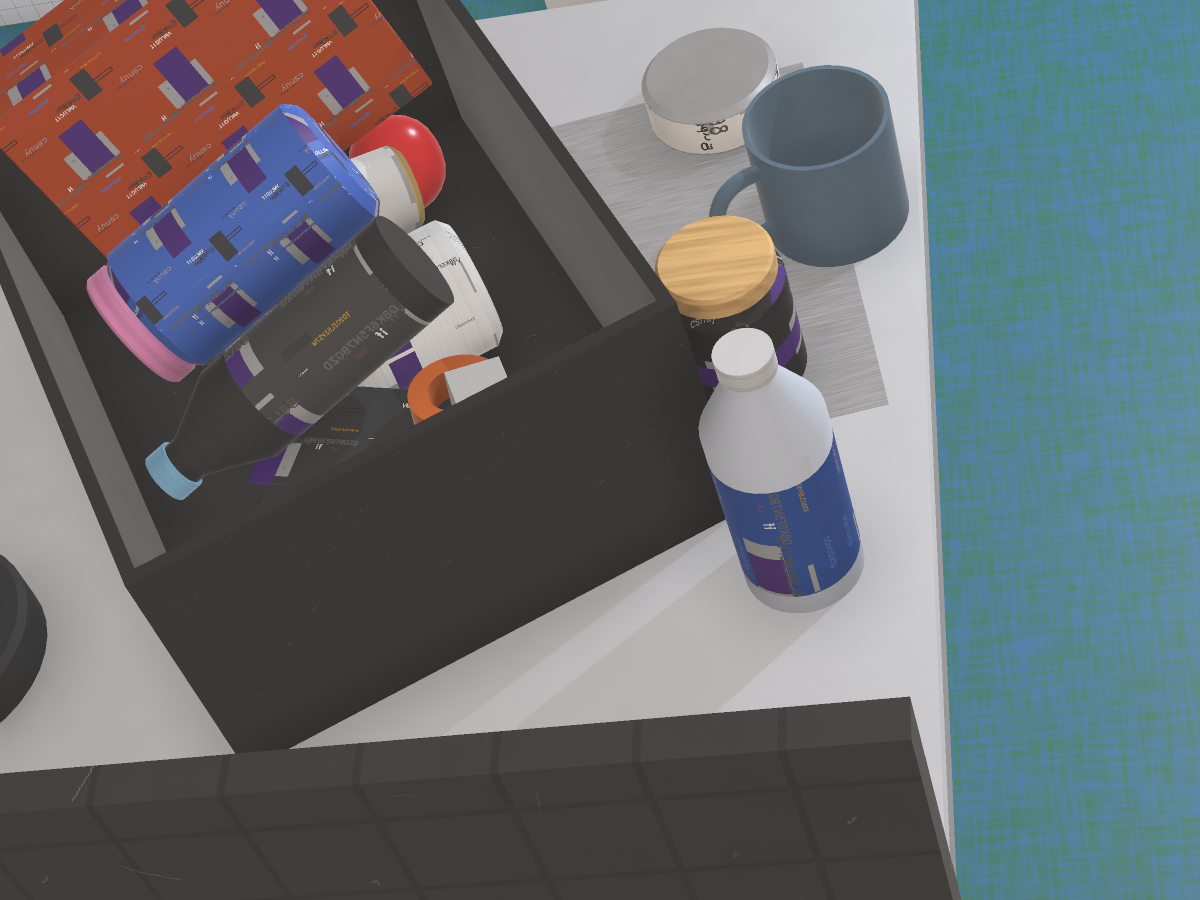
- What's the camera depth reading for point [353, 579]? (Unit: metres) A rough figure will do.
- 1.2 metres
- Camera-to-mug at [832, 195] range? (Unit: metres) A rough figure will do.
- 1.4 metres
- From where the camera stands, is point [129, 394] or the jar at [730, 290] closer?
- The jar at [730, 290]
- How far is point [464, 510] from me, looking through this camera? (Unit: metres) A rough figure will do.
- 1.2 metres
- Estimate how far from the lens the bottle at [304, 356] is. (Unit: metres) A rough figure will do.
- 1.3 metres
